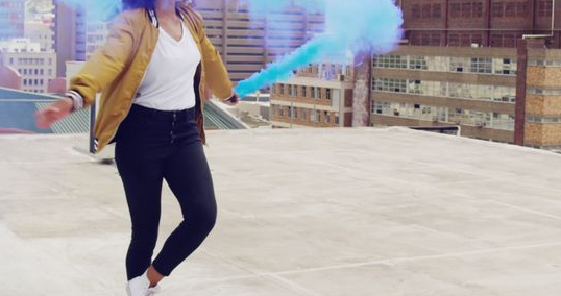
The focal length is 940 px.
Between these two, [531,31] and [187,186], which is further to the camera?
[531,31]

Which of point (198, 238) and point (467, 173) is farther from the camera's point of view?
point (467, 173)

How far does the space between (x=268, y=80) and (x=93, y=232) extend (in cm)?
527

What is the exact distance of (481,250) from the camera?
7.05m

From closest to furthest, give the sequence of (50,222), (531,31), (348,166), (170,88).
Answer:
(170,88), (50,222), (348,166), (531,31)

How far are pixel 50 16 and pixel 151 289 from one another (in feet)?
31.3

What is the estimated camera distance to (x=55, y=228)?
23.8ft

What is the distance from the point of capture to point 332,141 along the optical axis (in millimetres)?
14220

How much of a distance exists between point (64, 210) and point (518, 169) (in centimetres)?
602

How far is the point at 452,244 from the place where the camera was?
7.24 metres

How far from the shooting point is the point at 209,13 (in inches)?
555

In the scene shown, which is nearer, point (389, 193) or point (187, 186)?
point (187, 186)

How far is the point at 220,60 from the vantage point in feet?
16.0

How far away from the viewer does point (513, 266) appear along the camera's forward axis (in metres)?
6.60

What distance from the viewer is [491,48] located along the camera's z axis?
71.9 m

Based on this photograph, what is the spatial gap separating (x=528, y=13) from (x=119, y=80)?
74672mm

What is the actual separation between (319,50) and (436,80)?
6157cm

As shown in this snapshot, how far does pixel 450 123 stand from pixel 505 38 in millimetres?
8841

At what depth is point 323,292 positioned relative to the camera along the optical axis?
5.70 meters

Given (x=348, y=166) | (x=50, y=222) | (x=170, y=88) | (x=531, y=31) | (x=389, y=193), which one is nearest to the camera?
(x=170, y=88)

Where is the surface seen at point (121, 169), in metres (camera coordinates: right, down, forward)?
(-0.77, 0.10, 4.49)

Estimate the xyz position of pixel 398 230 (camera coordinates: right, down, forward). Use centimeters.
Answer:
(95, 66, 768)

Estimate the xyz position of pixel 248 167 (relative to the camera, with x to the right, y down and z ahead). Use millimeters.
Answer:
(-380, 227, 11149)
